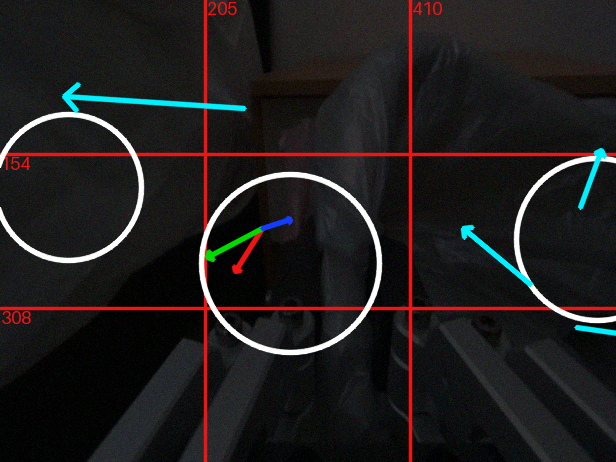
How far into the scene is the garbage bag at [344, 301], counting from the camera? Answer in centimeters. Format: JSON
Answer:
{"result_cm": 10.5}
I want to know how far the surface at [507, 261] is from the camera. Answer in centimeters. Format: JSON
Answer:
{"result_cm": 15.0}
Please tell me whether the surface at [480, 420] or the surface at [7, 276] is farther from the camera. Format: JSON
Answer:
{"result": "surface at [7, 276]"}
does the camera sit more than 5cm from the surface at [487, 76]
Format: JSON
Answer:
{"result": true}
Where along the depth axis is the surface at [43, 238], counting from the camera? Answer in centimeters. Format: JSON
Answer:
{"result_cm": 18.2}
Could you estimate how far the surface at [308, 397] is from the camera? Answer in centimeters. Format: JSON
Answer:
{"result_cm": 9.8}
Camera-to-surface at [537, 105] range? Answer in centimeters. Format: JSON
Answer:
{"result_cm": 13.3}
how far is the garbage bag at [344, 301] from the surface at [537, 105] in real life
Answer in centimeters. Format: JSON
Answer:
{"result_cm": 10.7}
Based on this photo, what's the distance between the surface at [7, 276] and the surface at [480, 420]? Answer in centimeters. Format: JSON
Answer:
{"result_cm": 22.1}
